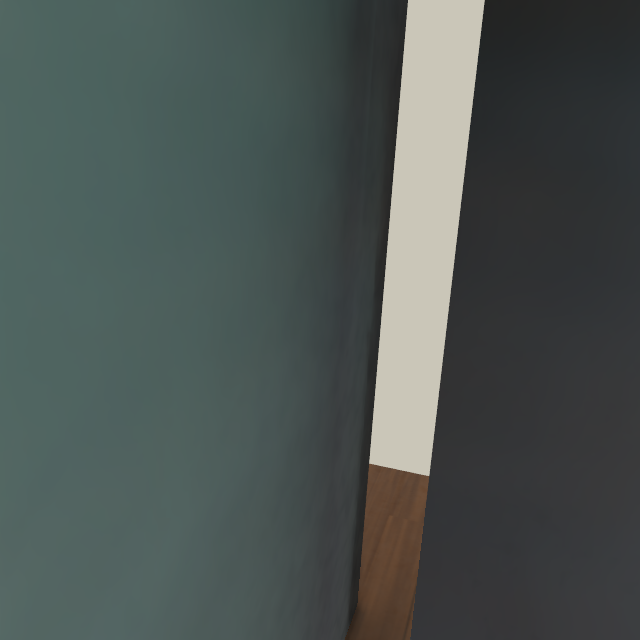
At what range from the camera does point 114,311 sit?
1.199 feet

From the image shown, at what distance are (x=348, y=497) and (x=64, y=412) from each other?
0.90 m

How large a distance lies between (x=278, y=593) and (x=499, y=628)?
50.4 cm

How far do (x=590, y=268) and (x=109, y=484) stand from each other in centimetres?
74.4

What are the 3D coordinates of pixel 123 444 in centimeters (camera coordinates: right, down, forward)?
(-13.7, 8.7, 39.4)

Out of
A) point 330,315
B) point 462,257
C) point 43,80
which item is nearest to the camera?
point 43,80

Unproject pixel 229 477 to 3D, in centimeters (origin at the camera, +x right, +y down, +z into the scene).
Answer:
(-9.2, 16.0, 57.4)

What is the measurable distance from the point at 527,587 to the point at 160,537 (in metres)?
0.80

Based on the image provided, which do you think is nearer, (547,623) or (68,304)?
(68,304)

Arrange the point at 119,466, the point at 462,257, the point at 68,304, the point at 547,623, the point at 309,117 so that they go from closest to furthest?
the point at 68,304, the point at 119,466, the point at 309,117, the point at 462,257, the point at 547,623

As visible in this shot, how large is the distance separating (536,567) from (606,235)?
1.908ft

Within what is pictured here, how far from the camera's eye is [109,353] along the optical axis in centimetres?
36.6

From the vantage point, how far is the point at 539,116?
0.82m

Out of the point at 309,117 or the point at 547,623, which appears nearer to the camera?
the point at 309,117

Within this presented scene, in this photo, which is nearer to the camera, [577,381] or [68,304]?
[68,304]

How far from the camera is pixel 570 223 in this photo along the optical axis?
0.84 metres

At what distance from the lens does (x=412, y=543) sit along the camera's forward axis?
168.2cm

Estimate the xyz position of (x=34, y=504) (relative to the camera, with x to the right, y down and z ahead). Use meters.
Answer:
(-0.162, 0.105, 0.321)

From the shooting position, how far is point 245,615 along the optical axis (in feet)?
2.20

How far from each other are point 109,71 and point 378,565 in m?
1.53

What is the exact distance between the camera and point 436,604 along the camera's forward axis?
107.4cm

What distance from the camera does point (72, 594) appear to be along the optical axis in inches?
14.29

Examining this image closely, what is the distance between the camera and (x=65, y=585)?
1.166 ft
